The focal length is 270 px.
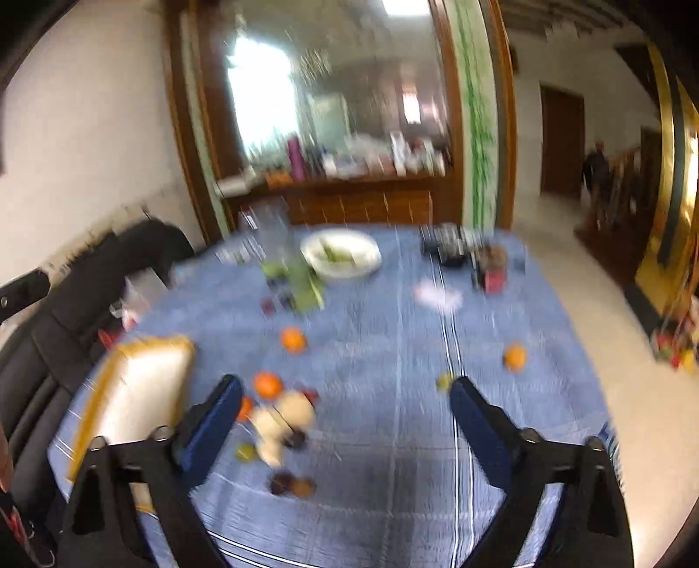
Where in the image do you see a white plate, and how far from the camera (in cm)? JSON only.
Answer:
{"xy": [343, 253], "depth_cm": 54.3}

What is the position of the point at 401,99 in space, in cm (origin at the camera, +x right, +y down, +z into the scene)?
(27.3, -97.5, 101.1)

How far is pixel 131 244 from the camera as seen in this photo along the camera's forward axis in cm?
101.9

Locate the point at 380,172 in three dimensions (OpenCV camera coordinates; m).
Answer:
(0.152, -0.554, 1.059)

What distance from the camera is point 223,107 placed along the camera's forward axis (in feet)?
3.703

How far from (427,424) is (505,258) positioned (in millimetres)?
336

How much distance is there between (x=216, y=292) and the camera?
0.572 metres

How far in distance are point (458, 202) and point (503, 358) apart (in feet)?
3.194

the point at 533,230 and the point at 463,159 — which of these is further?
the point at 533,230

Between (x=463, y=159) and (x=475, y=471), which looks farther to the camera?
(x=463, y=159)

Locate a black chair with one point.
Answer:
(87, 288)

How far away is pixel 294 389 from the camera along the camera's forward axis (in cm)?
33.6

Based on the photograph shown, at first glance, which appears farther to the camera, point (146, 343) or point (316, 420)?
point (146, 343)

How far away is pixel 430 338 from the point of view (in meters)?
0.374

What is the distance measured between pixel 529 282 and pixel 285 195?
1134 millimetres

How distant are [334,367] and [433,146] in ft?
3.977

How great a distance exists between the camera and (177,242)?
1.295m

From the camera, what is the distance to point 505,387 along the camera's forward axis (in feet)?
0.923

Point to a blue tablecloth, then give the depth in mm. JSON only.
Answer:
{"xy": [371, 341], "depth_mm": 388}

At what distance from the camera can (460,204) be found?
108.3 cm

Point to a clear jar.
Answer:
[273,231]
